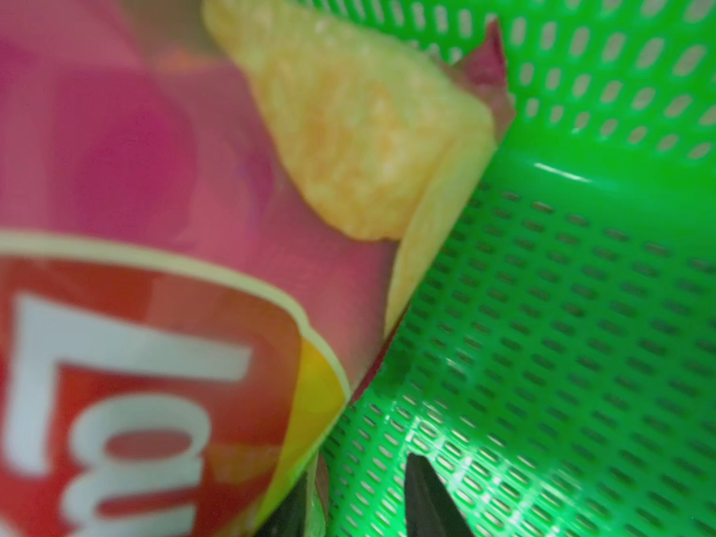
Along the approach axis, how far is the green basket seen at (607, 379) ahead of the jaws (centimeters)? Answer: 2.4
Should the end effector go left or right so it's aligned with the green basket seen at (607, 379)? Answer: right
